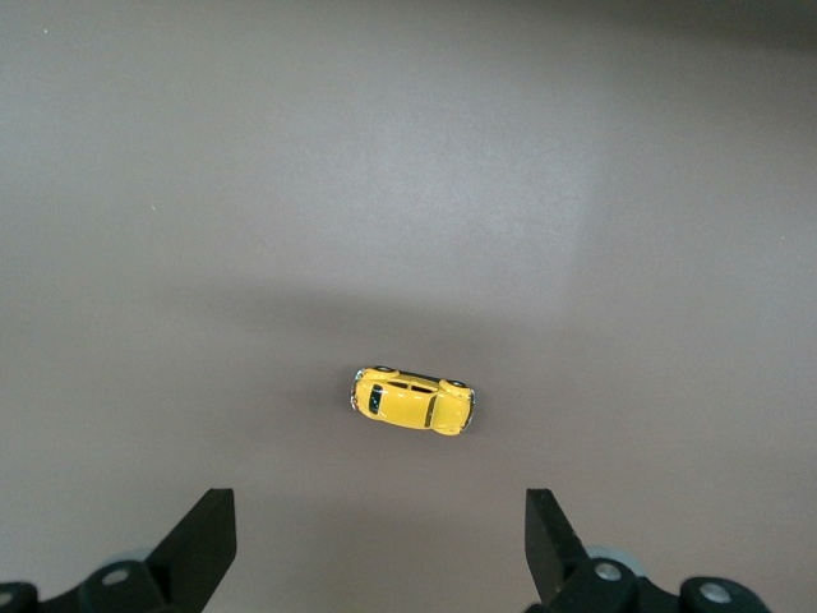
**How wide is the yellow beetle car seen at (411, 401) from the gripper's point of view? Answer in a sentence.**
To fit around the yellow beetle car seen at (411, 401), the fingers should spread 45 millimeters.

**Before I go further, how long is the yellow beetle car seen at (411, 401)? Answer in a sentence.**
Judging from the image, the yellow beetle car seen at (411, 401) is about 108 millimeters long.

